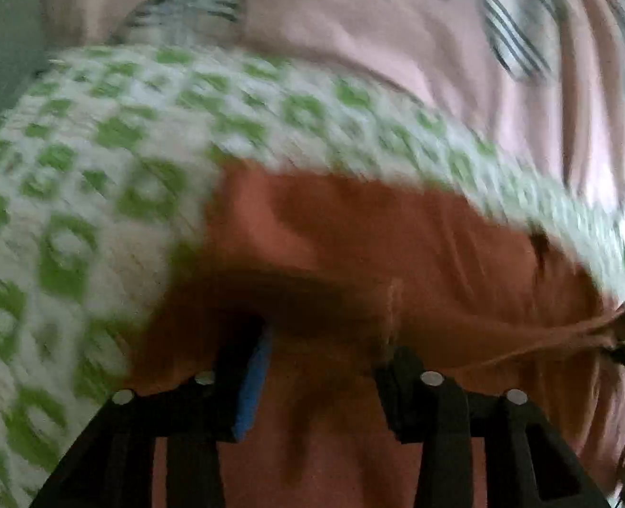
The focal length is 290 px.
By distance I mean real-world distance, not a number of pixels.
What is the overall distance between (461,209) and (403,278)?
85 mm

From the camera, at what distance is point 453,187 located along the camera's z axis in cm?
23.3

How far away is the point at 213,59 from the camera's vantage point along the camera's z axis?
0.20 meters

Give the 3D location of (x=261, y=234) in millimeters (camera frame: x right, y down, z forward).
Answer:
(-25, -10, 145)

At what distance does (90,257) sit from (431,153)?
272 millimetres

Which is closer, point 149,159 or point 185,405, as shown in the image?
point 185,405

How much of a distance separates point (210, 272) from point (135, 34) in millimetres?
266

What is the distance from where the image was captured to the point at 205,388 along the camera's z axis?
7.5 cm

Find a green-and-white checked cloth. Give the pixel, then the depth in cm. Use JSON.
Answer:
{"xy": [87, 165], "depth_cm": 13.5}

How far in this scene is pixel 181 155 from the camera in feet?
0.52

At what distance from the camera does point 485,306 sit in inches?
6.84

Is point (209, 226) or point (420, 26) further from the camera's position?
point (420, 26)

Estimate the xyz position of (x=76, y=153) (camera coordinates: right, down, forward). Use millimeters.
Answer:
(-152, -63, 135)

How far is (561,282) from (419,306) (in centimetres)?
19.7

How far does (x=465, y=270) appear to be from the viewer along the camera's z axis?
17.8cm

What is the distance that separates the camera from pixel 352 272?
0.505ft

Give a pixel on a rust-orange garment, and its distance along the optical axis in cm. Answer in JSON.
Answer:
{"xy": [397, 251], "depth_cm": 17.0}

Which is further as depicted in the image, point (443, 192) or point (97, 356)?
point (443, 192)

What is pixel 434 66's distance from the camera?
24.1 cm
